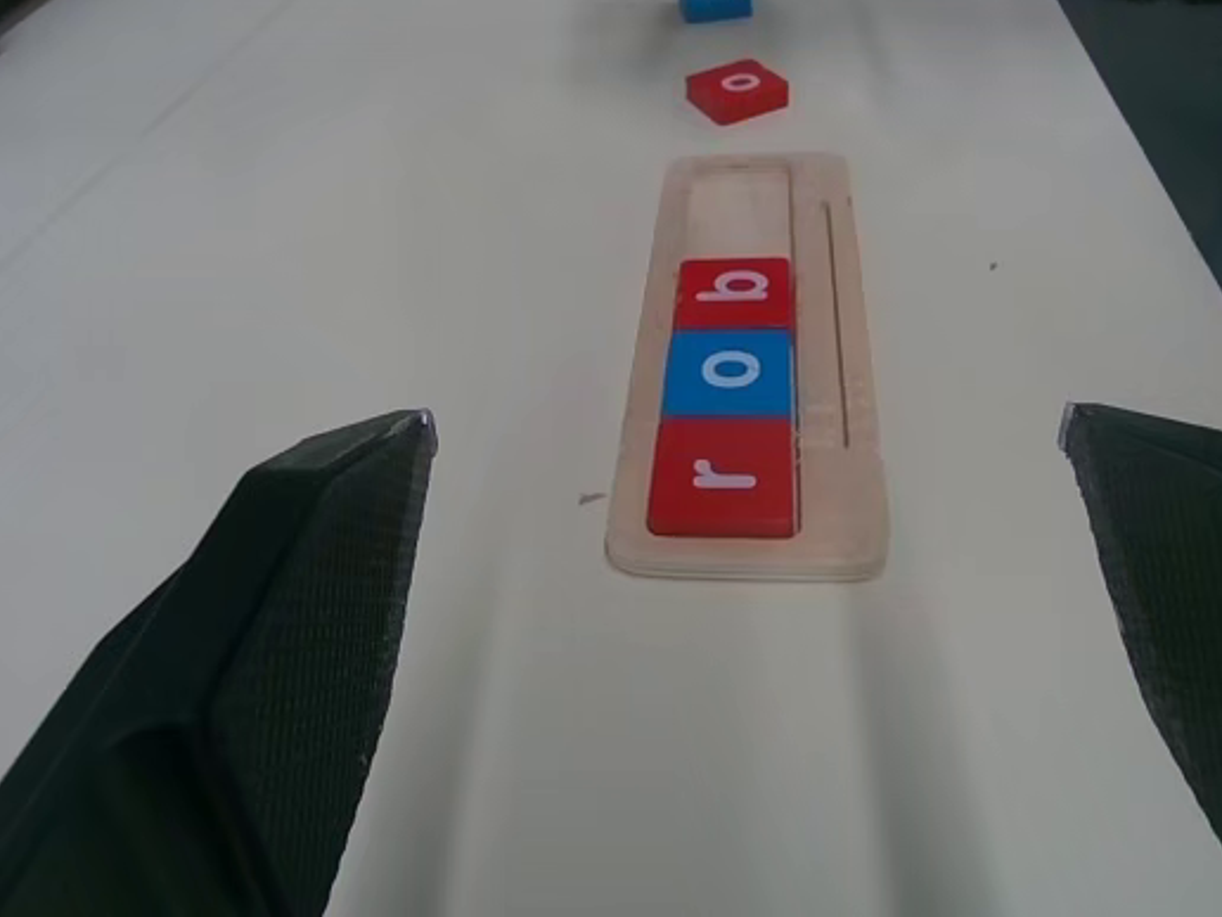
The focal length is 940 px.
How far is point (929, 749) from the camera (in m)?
0.16
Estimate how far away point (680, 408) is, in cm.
22.0
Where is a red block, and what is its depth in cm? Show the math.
Pixel: (732, 93)
Edge pixels: (697, 103), (781, 79)
Span in the image = √((781 - 697)² + (103 - 79)²) = 87 px
Physical span ≈ 3.3 cm
Distance from the camera = focal length × physical span / span in the image = 940 × 3.3 / 87 = 35.7 cm
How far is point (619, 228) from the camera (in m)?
0.29
